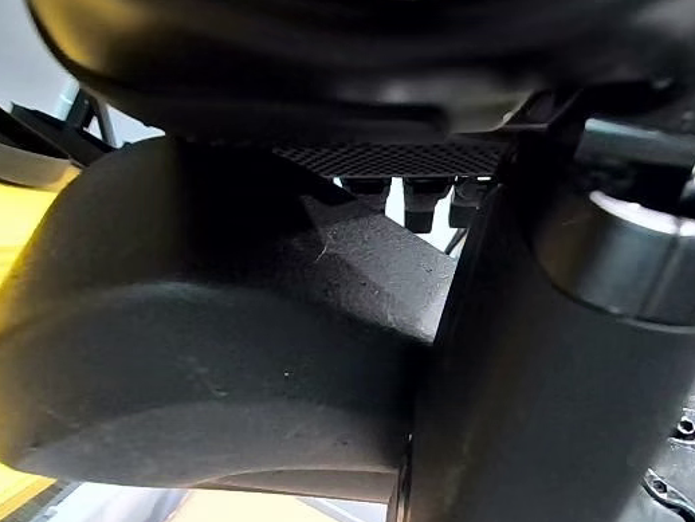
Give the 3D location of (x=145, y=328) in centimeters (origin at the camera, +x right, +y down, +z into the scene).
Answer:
(-3.5, 1.2, 7.7)

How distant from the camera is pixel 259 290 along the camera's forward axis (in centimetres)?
7.6

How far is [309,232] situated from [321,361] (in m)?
0.03

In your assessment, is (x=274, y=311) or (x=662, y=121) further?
(x=274, y=311)

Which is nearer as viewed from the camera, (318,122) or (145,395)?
(318,122)

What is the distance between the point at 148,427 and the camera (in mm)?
82

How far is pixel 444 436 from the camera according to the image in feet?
0.22

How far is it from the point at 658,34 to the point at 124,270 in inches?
3.35

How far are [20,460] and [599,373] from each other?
0.343 ft

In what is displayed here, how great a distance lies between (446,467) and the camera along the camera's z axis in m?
0.07

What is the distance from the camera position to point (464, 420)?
6.3 centimetres

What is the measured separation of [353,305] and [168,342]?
0.03 meters

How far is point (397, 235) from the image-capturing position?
9.5 centimetres

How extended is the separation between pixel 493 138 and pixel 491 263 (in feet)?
0.07

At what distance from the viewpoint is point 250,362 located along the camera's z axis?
7.8cm

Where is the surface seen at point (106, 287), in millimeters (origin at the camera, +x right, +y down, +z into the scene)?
(-41, 5, 77)

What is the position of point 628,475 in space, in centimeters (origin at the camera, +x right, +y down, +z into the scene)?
(4.2, 3.2, 5.7)

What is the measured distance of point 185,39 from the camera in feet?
0.16

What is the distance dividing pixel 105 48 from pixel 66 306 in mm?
46

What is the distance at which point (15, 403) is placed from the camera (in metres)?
0.08
